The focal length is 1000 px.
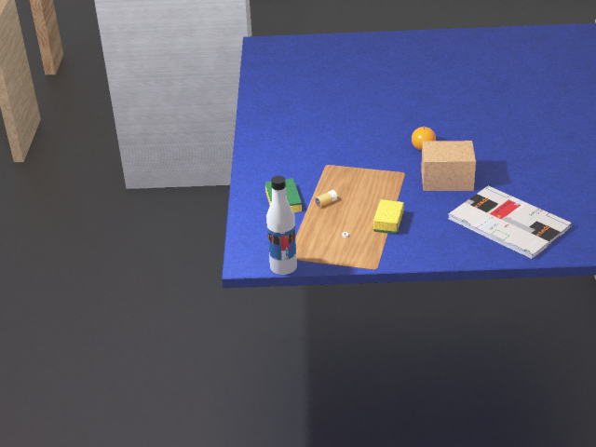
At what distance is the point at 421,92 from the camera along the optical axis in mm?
2852

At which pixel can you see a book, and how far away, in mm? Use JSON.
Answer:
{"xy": [509, 222], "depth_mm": 2312}

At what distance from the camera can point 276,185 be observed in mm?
2088

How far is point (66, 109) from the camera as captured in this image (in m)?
4.36

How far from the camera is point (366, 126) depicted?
8.903 feet

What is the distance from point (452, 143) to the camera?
96.90 inches

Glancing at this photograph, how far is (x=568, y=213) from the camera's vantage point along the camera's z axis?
2.35 m

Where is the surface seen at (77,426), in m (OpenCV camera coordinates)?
(-0.627, 0.577, 2.855)

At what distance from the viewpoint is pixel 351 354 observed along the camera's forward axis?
3048mm

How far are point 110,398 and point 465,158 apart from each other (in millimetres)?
1279

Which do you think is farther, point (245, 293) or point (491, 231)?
point (245, 293)

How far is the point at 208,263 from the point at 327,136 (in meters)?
0.93

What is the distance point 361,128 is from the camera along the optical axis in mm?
2703

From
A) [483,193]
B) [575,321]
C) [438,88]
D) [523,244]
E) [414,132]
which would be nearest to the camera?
[523,244]

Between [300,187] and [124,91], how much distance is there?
4.329ft

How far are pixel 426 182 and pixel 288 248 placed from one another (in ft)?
1.49

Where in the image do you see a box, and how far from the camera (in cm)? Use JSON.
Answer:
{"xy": [448, 166], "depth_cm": 240.5}

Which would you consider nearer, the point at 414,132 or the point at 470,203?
the point at 470,203

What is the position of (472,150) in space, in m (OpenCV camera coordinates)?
(0.424, -0.177, 2.433)
